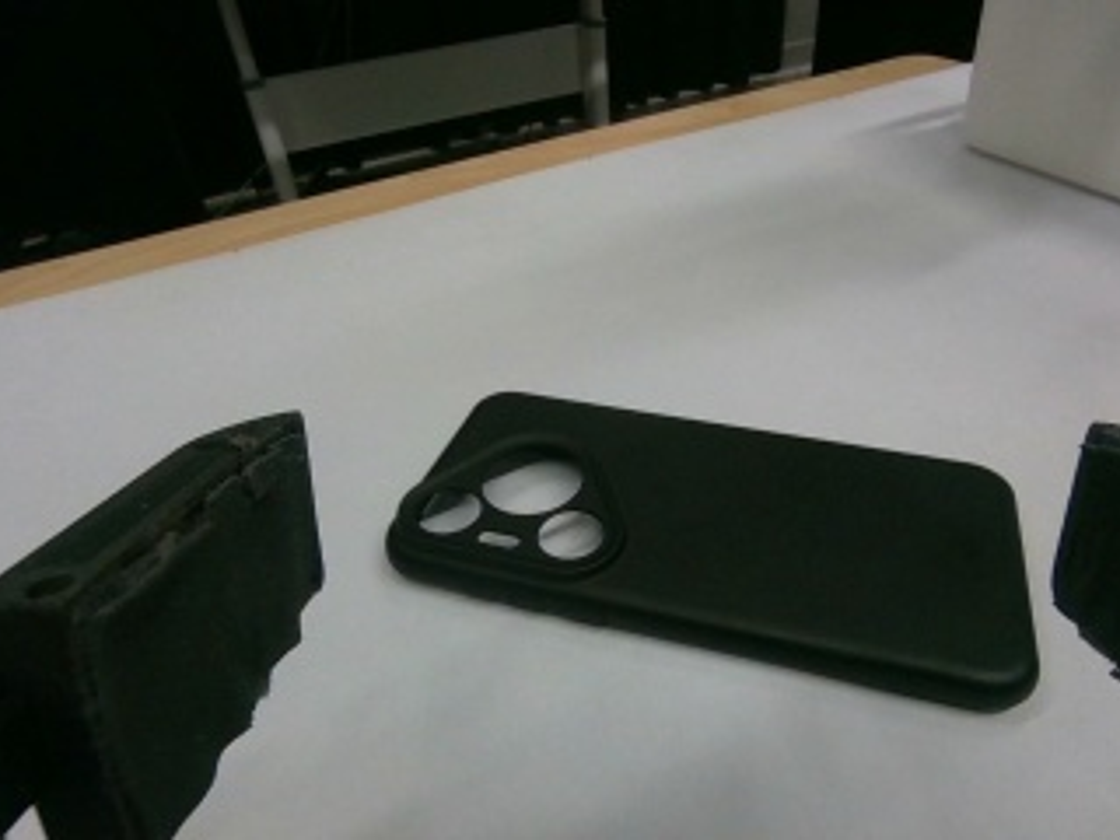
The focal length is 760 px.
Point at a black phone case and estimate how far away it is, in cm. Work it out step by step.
Position in the image: (813, 554)
Edges: (436, 468), (1027, 599)
Span in pixels = sqrt((1027 - 436)^2 + (599 - 468)^2) = 605 px
True span: about 16.0 cm
Distance from the camera = focal length * true span / span in pixels = 760 * 16.0 / 605 = 20.1 cm
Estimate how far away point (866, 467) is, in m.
0.220
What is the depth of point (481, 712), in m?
0.175
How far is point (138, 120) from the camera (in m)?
1.404
